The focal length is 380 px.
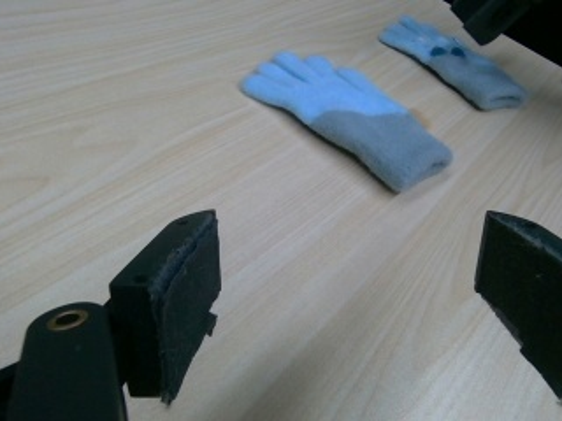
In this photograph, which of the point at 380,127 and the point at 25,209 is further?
the point at 380,127

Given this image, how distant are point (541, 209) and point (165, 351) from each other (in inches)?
9.41

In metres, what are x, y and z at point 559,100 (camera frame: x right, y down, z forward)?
(0.254, -0.100, 0.323)

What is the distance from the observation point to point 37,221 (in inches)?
6.35

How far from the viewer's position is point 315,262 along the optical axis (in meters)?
0.17

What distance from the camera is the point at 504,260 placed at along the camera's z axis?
3.29 inches

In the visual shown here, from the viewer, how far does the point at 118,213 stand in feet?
0.56

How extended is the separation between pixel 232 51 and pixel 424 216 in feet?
0.57

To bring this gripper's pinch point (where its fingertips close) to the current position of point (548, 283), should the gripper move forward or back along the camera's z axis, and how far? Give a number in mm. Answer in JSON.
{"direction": "back", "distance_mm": 42}

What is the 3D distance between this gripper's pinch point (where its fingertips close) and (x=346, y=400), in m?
0.07

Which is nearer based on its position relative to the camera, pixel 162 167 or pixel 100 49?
pixel 162 167

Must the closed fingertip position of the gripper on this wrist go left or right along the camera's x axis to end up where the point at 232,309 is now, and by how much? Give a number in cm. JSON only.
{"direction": "left", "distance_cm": 3.9}

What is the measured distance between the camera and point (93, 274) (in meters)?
0.15

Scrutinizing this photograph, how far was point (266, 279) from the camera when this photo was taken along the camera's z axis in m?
0.16

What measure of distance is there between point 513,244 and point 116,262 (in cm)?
13.9

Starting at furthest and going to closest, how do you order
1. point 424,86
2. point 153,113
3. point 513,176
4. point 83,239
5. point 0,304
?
point 424,86
point 513,176
point 153,113
point 83,239
point 0,304

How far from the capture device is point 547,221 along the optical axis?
0.709ft

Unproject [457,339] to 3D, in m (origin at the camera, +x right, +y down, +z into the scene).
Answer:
(0.076, 0.056, 0.157)

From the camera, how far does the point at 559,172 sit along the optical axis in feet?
0.82

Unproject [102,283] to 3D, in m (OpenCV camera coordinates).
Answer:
(-0.067, 0.027, 0.150)

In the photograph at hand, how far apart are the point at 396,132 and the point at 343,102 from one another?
39 millimetres

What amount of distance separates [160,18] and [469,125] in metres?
0.23

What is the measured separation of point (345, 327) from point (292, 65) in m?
0.18

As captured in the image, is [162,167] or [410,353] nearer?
[410,353]

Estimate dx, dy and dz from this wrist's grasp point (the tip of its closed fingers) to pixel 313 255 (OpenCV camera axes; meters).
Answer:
(-0.005, 0.013, 0.061)

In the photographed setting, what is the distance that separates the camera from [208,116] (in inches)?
8.68

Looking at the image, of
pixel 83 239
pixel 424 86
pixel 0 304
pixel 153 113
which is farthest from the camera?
pixel 424 86
